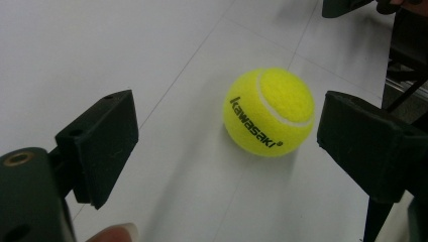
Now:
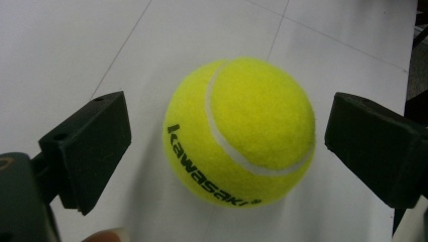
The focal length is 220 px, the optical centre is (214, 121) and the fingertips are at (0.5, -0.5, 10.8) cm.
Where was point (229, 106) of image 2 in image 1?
[270, 86]
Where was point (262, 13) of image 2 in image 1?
[281, 50]
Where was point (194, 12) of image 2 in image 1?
[236, 46]
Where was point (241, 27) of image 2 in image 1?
[266, 58]
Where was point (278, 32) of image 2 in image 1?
[290, 64]
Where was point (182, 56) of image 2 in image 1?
[227, 71]
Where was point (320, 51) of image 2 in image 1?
[321, 79]
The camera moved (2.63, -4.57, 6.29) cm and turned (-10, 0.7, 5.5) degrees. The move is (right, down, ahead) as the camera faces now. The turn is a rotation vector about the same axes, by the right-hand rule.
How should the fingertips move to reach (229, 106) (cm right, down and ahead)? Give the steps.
Match in image 1: (270, 86)
Lens distortion: small
Corrected for the turn = (270, 86) rotated by (10, -0.7, -5.5) degrees = (264, 40)
Parallax in y = 40 − 106 = -66 px
Pixels from centre = 40 − 121 = -81 px
Depth = (focal length × move down − pixels from centre × move ahead) / parallax = (220 × (-4.57) − (-81) × 6.29) / (-66) = (-1005.4 − (-509.49)) / (-66) = -495.91 / (-66) = 7.5 cm
Right of the camera = (x − centre x) × depth / focal length = (229 − 214) × 7.5 / 220 = 0.5 cm
Down from the camera = (y − centre y) × depth / focal length = (106 − 121) × 7.5 / 220 = -0.5 cm
From the fingertips = (right, down, depth) − fingertips = (0.5, -0.5, 7.5) − (0.5, -0.5, 10.8) = (0.0, 0.0, -3.3) cm
Between the fingers? maybe
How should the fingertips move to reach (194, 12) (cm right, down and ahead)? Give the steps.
Match in image 1: (236, 46)
Lens distortion: small
Corrected for the turn = (236, 46) rotated by (10, -0.7, -5.5) degrees = (225, -2)
Parallax in x = 225 − 194 = 31 px
Pixels from centre = 225 − 214 = 11 px
Depth = (focal length × move right − pixels from centre × move ahead) / parallax = (220 × 2.63 − 11 × 6.29) / 31 = (578.6 − 69.19) / 31 = 509.41 / 31 = 16.4 cm
Right of the camera = (x − centre x) × depth / focal length = (194 − 214) × 16.4 / 220 = -1.5 cm
Down from the camera = (y − centre y) × depth / focal length = (12 − 121) × 16.4 / 220 = -8.1 cm
From the fingertips = (right, down, depth) − fingertips = (-1.5, -8.1, 16.4) − (0.5, -0.5, 10.8) = (-2.0, -7.6, 5.6) cm
Between the fingers? no
